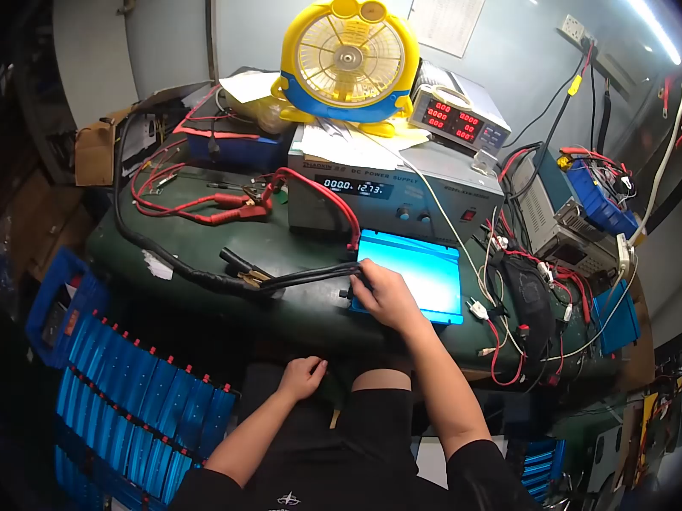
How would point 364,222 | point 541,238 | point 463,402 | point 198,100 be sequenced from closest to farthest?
point 463,402 < point 364,222 < point 541,238 < point 198,100

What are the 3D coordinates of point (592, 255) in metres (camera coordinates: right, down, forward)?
(0.862, -0.001, 0.582)

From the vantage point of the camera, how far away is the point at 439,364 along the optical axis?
35.1cm

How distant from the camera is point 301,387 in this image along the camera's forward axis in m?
0.486

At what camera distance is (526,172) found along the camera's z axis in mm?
760

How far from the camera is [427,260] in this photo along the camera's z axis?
0.532 metres

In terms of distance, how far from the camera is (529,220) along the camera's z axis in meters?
0.722

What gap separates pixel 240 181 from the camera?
0.650 m

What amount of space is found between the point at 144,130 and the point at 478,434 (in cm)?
124.0

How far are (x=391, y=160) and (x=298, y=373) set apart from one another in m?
0.454

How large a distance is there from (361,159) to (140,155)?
2.752 feet

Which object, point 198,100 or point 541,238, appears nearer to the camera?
point 541,238

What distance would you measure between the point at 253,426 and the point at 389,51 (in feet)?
2.701

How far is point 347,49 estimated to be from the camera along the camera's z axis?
33.4 cm

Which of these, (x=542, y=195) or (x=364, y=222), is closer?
(x=364, y=222)

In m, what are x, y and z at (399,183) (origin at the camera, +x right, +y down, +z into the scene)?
(0.105, -0.132, 0.456)

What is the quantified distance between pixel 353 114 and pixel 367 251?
0.275 m

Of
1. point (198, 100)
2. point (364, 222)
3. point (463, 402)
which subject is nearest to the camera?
point (463, 402)

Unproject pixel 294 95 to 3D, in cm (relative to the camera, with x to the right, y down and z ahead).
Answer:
(-9.0, -29.8, 41.5)

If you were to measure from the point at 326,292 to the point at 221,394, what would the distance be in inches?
17.50

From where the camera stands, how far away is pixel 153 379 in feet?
1.887

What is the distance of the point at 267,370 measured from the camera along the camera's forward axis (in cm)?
59.1
